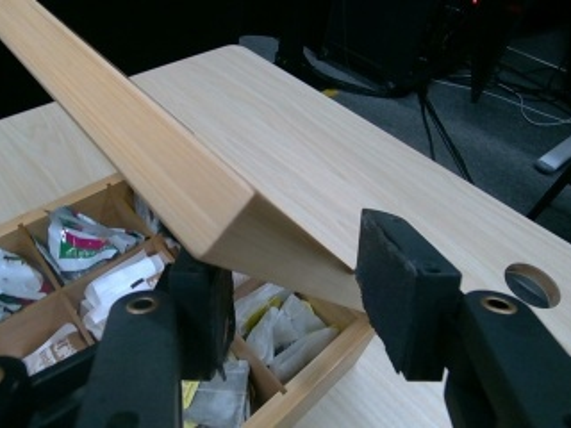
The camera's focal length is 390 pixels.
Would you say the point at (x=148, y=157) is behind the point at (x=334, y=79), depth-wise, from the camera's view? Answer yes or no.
no
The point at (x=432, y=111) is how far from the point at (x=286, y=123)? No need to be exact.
around 1.4m
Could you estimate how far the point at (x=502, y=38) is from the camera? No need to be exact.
around 1.6m
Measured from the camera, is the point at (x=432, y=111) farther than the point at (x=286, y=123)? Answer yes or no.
yes
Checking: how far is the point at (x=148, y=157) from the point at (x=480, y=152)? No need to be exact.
around 1.7m
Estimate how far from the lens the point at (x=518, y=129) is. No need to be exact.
around 1.7m
